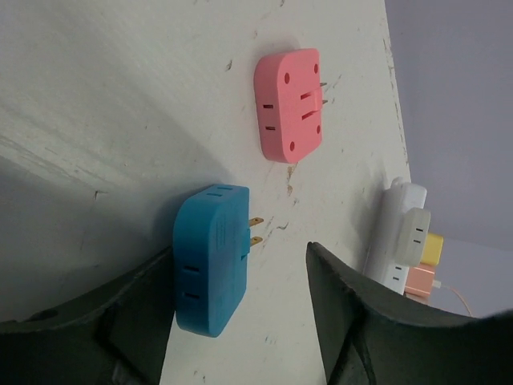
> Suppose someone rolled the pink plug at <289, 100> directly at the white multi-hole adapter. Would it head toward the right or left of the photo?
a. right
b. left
a. right
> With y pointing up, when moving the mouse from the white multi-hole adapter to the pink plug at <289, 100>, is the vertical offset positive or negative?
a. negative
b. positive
b. positive
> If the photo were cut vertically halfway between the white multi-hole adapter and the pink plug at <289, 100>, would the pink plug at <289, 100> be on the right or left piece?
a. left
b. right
a. left
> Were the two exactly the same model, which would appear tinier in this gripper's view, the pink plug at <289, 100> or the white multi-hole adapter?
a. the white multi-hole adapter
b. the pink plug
a. the white multi-hole adapter
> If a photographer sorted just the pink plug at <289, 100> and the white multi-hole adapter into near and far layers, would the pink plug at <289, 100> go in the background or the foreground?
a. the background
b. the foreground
b. the foreground
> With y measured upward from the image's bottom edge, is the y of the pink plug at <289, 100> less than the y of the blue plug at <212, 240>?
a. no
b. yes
a. no
